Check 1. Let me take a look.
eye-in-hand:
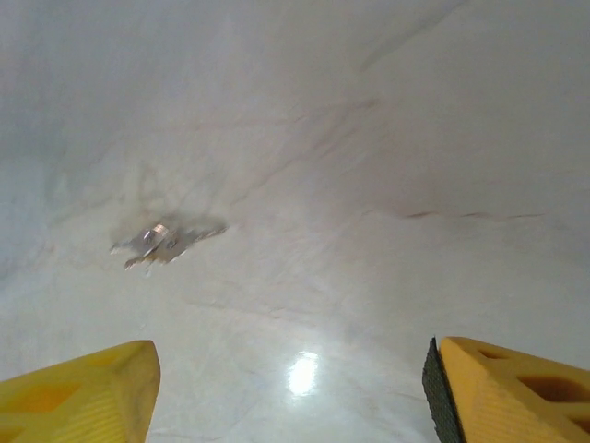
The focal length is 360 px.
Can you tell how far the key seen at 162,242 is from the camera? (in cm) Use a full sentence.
The key seen at 162,242 appears at a camera distance of 21.5 centimeters.
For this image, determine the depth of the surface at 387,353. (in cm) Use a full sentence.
Looking through the camera, the surface at 387,353 is about 16.6 centimeters away.
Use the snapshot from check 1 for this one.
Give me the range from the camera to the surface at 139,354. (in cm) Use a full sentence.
Along the camera's viewing axis, the surface at 139,354 is 8.3 centimeters out.
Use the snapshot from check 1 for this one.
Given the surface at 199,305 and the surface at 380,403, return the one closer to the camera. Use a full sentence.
Of the surface at 199,305 and the surface at 380,403, the one in front from the camera's view is the surface at 380,403.
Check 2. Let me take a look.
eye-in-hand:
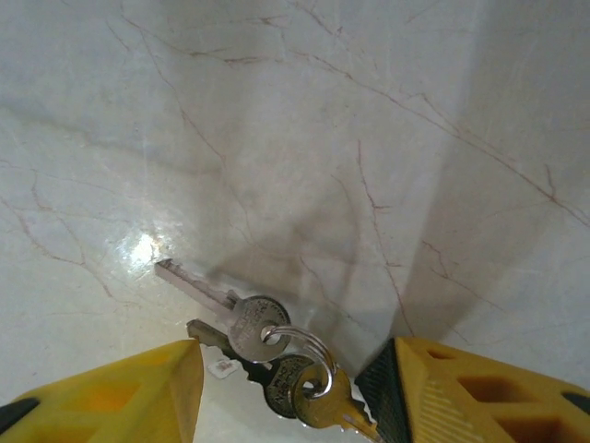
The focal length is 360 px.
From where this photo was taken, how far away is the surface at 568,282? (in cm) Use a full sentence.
Relative to the camera, the surface at 568,282 sits at a depth of 8.5 centimeters.
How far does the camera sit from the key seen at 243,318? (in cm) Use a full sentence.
The range from the camera to the key seen at 243,318 is 9.0 centimeters.
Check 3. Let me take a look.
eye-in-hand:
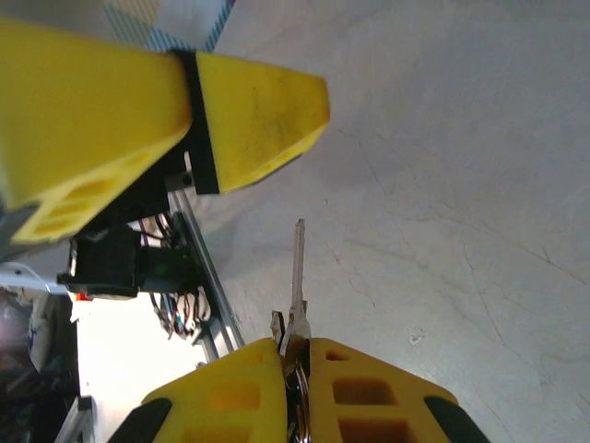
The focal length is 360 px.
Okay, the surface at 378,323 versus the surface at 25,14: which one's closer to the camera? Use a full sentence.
Between the surface at 378,323 and the surface at 25,14, the one more in the foreground is the surface at 378,323.
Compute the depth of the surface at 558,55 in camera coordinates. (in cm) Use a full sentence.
Looking through the camera, the surface at 558,55 is about 20.0 centimeters away.
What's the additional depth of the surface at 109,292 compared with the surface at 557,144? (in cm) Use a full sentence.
The range offset of the surface at 109,292 beyond the surface at 557,144 is 20.8 centimeters.
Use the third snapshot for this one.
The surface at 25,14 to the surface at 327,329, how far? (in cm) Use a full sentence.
Measured point to point, the surface at 25,14 and the surface at 327,329 are 59.1 centimeters apart.
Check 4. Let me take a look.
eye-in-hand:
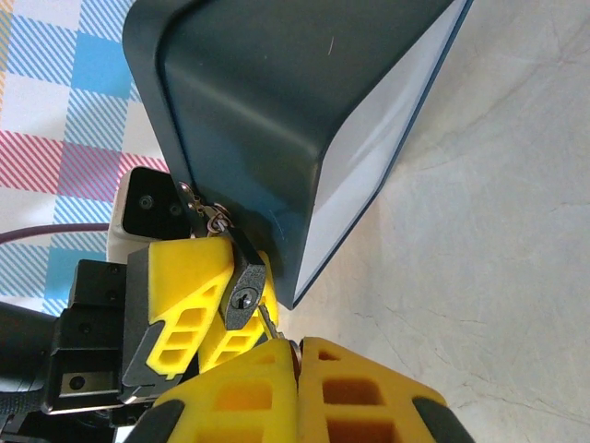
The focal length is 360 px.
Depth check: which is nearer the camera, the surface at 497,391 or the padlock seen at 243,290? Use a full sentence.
Of the surface at 497,391 and the padlock seen at 243,290, the one in front from the camera's view is the padlock seen at 243,290.
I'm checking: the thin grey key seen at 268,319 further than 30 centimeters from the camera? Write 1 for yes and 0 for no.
0
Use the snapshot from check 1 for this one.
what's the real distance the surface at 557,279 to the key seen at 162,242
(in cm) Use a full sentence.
From the surface at 557,279 to the key seen at 162,242 it is 19.6 centimeters.
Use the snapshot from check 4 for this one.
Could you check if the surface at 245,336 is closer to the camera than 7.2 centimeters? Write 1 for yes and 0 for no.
0
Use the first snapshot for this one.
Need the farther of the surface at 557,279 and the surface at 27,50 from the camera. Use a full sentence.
For the surface at 557,279 versus the surface at 27,50, the deeper object is the surface at 27,50.
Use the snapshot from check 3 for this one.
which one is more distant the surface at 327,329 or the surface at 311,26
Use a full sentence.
Given the surface at 327,329 and the surface at 311,26, the farther one from the lens is the surface at 311,26.
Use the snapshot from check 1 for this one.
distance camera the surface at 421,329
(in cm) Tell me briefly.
The depth at the surface at 421,329 is 16.0 centimeters.
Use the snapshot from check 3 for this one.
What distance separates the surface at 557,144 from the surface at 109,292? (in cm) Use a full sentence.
In the real scene, the surface at 557,144 and the surface at 109,292 are separated by 42.2 centimeters, point to point.
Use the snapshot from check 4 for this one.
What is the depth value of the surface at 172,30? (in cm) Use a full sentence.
From the lens, the surface at 172,30 is about 11.1 centimeters away.
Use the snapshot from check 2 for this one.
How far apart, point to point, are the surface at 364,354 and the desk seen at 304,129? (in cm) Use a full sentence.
The surface at 364,354 and the desk seen at 304,129 sit about 5.9 centimeters from each other.
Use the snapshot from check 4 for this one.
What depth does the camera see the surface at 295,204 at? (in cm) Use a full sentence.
In camera coordinates, the surface at 295,204 has a depth of 12.4 centimeters.
